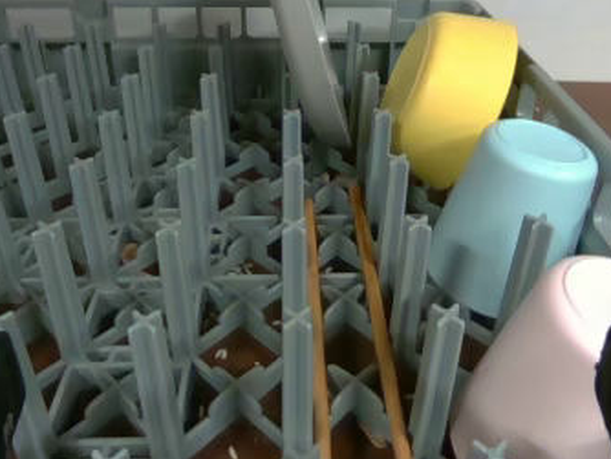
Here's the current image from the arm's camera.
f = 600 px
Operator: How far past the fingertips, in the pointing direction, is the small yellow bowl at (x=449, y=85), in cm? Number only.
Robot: 25.4
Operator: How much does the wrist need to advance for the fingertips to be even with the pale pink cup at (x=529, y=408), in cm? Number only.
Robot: 6.9
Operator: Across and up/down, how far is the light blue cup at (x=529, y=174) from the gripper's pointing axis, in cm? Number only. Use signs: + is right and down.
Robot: 10.0, 5.8
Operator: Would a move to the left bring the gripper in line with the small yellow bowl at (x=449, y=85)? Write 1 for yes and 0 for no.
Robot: 0
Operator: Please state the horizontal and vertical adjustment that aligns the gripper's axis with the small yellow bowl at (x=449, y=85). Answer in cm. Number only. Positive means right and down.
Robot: 7.7, 4.4
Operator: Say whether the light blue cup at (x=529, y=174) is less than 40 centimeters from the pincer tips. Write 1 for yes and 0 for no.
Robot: 1
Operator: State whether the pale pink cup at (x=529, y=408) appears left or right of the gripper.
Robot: right
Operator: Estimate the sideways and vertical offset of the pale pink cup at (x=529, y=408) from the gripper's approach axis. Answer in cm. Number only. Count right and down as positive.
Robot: 7.3, 9.2
